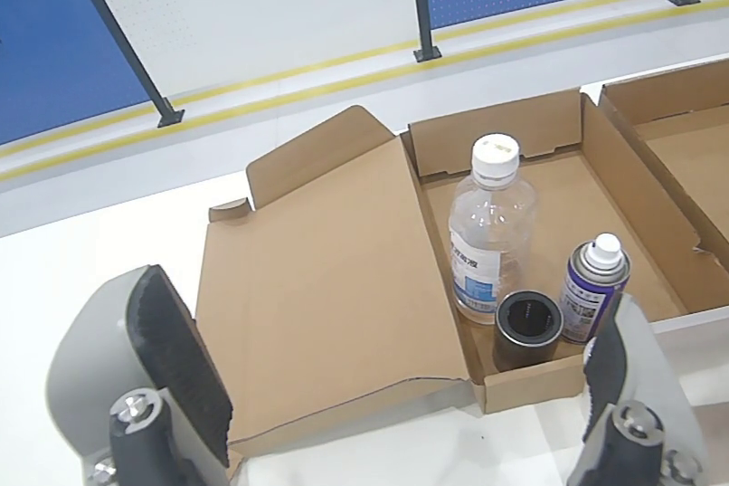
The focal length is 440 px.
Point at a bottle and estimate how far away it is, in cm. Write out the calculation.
Position in the image: (494, 204)
Opposite edges: (449, 222), (531, 235)
Size in pixels = sqrt((531 - 449)^2 + (235 - 222)^2) = 83 px
True size ≈ 6.1 cm
Distance from the camera = focal length * true size / size in pixels = 440 * 6.1 / 83 = 32.3 cm
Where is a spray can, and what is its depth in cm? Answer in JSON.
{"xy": [599, 264], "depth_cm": 30.4}
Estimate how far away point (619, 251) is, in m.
0.299
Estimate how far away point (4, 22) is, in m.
1.927
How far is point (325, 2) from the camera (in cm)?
211.0
